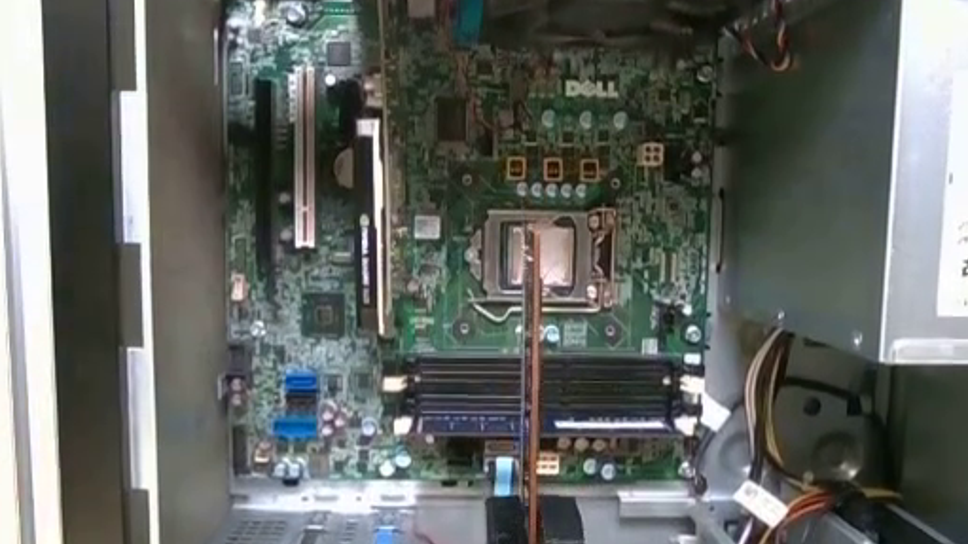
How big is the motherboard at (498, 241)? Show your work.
Actual size: about 24.2 cm
Edges: (229, 240), (708, 242)
Size in pixels = sqrt((708 - 229)^2 + (242 - 240)^2) = 479 px
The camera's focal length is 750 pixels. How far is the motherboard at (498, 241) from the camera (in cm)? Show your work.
Depth = focal length * actual size / size in pixels = 750 * 24.2 / 479 = 37.9 cm
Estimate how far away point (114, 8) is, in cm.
21.7
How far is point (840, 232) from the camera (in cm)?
27.2
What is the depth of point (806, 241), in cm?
29.9
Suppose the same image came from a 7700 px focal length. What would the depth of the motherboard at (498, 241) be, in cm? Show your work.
Depth = focal length * actual size / size in pixels = 7700 * 24.2 / 479 = 389.0 cm
